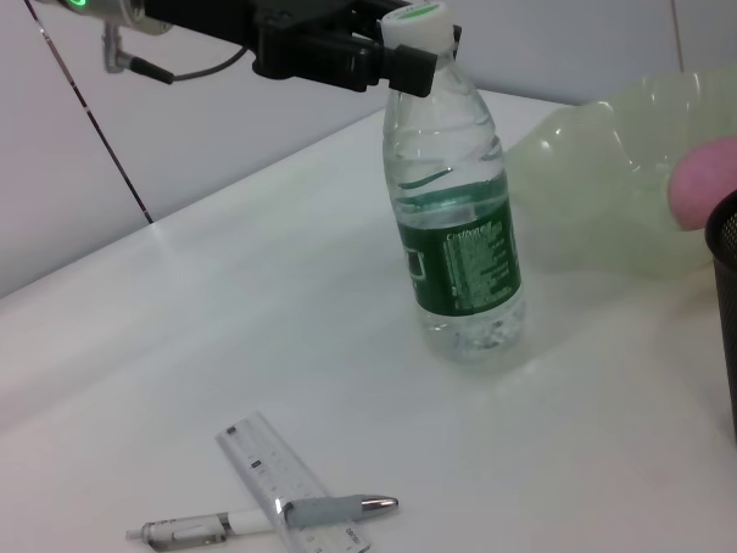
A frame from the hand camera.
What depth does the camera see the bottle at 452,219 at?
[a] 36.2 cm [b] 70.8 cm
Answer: a
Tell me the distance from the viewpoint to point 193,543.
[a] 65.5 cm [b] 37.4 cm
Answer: b
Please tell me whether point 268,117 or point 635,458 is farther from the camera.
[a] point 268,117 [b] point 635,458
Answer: a
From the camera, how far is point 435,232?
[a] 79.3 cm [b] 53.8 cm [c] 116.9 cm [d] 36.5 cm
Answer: d
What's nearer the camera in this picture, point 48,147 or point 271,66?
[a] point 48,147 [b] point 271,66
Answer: b
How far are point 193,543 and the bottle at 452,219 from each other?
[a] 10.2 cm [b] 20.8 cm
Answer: b
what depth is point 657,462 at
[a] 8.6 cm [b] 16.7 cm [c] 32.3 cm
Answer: c
